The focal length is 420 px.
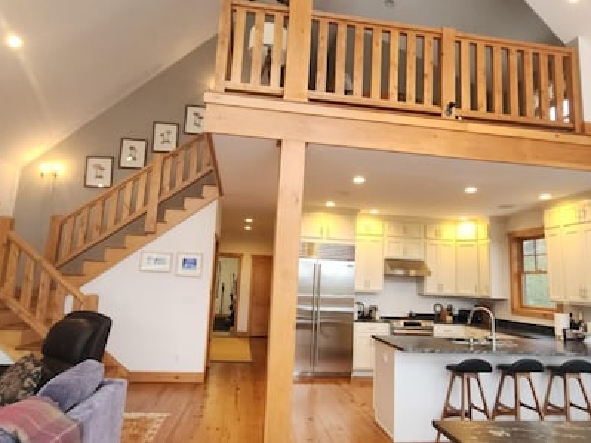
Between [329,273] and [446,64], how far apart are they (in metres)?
3.32

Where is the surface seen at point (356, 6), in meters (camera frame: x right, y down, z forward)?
(0.84, -2.93, 5.63)

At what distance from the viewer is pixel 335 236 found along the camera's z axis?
607 cm

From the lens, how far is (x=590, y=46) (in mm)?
3770

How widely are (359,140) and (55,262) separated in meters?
4.57

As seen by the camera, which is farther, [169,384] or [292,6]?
[169,384]

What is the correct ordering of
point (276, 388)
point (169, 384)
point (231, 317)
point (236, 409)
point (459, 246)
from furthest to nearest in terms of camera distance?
point (231, 317), point (459, 246), point (169, 384), point (236, 409), point (276, 388)

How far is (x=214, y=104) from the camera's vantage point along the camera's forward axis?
10.5 ft

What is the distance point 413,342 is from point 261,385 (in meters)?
2.33

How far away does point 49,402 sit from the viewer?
1.82 m

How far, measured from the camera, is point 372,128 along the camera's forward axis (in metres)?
3.34

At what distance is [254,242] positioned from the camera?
1005 cm

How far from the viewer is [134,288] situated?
5.37 meters

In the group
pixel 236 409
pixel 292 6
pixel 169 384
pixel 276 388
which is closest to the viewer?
pixel 276 388

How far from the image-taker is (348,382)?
558 centimetres

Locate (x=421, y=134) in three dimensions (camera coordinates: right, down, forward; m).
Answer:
(1.05, -0.72, 3.39)

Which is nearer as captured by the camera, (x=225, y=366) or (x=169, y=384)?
(x=169, y=384)

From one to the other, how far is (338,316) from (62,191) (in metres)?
4.69

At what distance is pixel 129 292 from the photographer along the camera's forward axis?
17.6 feet

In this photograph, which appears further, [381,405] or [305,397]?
[305,397]

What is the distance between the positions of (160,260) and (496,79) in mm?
4352

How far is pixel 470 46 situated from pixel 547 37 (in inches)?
77.4

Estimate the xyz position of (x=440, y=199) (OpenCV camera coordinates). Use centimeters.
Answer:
(181, -28, 509)
